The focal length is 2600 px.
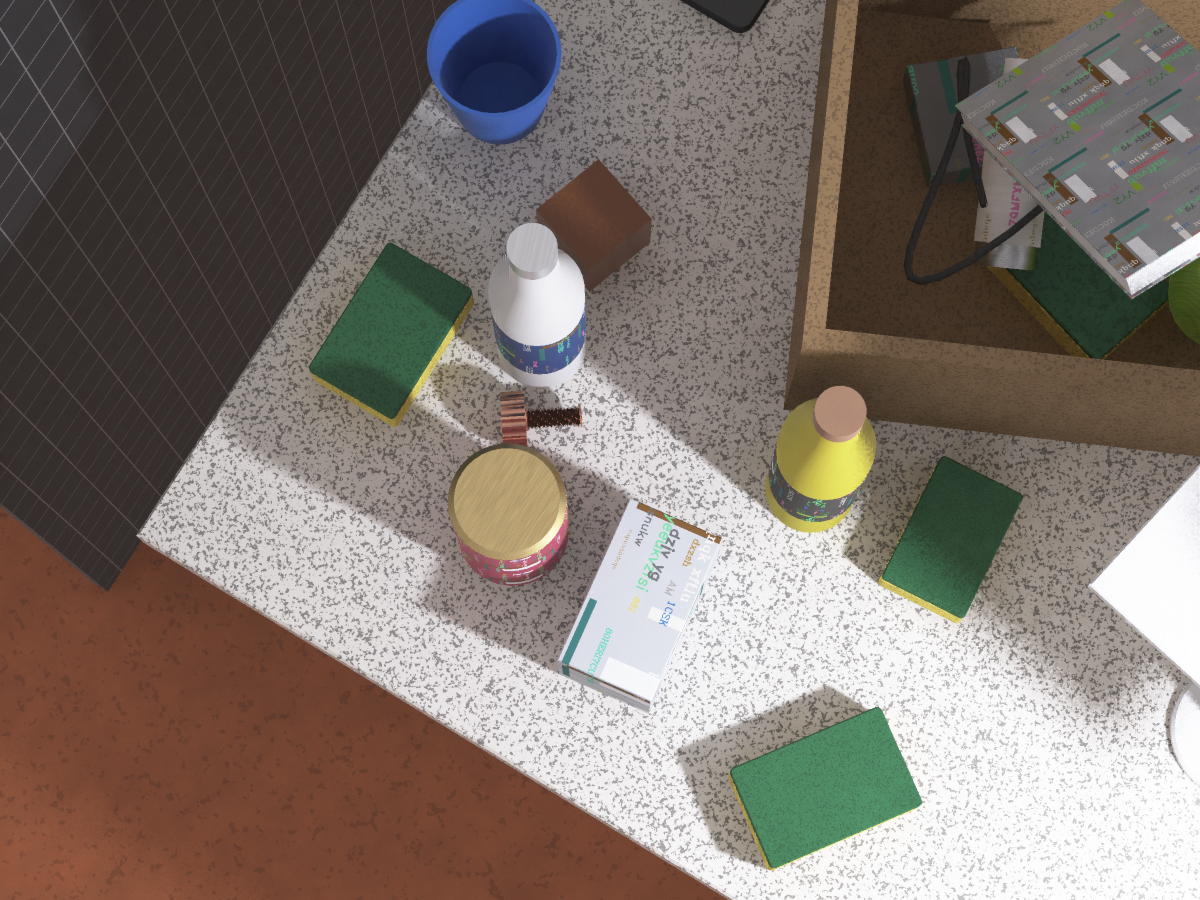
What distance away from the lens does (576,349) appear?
1.69m

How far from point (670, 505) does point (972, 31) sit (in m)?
0.39

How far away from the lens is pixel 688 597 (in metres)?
1.64

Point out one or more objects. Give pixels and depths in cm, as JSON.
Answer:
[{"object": "box", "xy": [639, 605], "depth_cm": 163.9}, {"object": "sponge", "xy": [392, 334], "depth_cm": 172.0}]

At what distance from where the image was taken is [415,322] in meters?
1.72

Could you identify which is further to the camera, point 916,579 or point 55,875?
point 55,875

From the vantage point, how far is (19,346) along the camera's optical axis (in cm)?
202.6

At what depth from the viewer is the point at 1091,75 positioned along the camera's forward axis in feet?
5.35

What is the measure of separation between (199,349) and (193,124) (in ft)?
1.35

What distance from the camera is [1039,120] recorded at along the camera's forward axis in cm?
162.3

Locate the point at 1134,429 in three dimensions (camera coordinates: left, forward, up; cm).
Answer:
(-34.5, 168.0, 1.3)

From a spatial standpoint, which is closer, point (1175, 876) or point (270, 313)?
point (1175, 876)

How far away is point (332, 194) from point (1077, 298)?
1092 millimetres

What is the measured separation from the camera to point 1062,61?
1.65 meters

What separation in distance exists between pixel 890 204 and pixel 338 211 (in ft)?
3.38

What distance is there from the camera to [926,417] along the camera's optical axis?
1.72m

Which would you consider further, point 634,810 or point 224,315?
point 224,315

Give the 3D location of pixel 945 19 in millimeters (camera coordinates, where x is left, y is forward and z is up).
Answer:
(-238, 1794, 297)
